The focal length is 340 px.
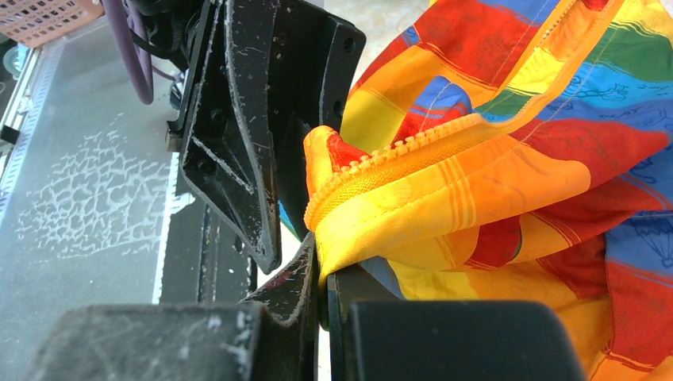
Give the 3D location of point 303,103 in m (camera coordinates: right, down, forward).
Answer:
(-0.018, -0.048, 0.183)

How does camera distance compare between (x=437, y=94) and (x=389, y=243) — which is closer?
(x=389, y=243)

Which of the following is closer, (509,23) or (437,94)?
(437,94)

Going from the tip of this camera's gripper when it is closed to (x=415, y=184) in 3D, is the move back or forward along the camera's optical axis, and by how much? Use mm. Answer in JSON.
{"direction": "back", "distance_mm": 54}

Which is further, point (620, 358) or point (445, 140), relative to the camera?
point (620, 358)

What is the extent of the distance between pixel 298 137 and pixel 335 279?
0.108 metres

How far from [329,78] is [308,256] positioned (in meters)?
0.101

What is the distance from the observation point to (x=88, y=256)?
449 mm

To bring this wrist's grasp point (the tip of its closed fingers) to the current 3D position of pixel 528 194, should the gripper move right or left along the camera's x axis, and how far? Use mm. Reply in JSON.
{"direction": "right", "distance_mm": 66}

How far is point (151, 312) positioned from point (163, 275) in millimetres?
415

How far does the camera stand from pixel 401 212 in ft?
0.308

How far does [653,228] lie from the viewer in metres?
0.187

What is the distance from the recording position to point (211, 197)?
0.567 ft

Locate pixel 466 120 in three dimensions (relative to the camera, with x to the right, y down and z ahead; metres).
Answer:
(0.038, -0.021, 0.099)

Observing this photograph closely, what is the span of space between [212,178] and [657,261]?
0.807 ft

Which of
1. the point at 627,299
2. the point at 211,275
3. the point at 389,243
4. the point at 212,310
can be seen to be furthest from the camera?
the point at 211,275

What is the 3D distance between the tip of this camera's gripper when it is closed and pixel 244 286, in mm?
244

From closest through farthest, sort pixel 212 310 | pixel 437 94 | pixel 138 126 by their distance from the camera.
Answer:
pixel 212 310 → pixel 437 94 → pixel 138 126

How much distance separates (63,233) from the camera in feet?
1.589

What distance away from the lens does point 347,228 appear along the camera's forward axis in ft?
0.312

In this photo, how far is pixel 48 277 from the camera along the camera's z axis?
0.461 metres

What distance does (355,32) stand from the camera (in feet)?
0.574

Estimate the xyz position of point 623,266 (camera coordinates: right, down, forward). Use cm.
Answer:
(16.3, 4.2, 19.3)

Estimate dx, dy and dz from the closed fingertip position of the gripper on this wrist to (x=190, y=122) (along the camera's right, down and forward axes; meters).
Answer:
(-0.071, -0.056, 0.024)

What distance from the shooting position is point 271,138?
15.3 cm

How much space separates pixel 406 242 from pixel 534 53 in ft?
0.753
